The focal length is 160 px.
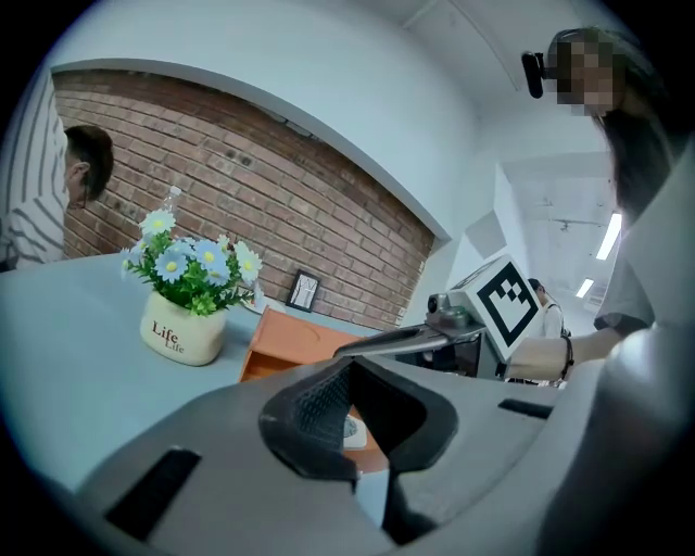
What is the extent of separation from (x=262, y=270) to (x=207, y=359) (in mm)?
458

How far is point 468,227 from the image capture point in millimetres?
817

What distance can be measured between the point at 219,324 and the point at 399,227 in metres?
0.87

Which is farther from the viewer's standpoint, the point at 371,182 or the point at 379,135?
the point at 371,182

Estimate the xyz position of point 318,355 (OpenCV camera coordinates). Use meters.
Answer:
(-0.046, 0.119, 0.234)

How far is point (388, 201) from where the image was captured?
79.3 centimetres

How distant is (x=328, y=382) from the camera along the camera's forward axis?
77 millimetres

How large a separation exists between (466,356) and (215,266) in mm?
240

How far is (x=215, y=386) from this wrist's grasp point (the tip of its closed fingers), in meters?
0.20

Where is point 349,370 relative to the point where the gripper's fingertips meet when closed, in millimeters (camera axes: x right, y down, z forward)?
(-8, 7, -12)

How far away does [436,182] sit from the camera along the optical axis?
75.9 centimetres

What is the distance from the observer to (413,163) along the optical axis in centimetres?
66.9

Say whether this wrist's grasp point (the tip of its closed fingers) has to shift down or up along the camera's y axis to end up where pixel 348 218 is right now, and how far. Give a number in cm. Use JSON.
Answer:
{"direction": "up", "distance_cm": 31.9}

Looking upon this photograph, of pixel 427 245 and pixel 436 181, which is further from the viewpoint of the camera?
pixel 427 245

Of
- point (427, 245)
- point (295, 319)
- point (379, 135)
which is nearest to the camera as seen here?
point (295, 319)

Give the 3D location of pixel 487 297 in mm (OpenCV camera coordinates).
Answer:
(104, 15, 102)

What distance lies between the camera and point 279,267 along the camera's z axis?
61.5 centimetres

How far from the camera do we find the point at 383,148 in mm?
586

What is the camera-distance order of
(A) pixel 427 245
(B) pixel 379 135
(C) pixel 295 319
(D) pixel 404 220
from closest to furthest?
(C) pixel 295 319
(B) pixel 379 135
(D) pixel 404 220
(A) pixel 427 245

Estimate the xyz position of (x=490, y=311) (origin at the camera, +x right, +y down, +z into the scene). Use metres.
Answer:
(0.105, 0.025, 0.099)

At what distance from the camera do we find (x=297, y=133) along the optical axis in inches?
21.20

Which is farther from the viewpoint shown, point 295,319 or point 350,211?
point 350,211

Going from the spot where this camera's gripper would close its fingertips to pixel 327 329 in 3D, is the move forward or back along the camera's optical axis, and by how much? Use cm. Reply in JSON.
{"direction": "forward", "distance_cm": 23.1}

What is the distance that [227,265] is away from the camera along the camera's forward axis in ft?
0.64

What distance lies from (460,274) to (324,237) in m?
0.82

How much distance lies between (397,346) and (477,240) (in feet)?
3.71

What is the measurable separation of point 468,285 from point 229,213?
2.289ft
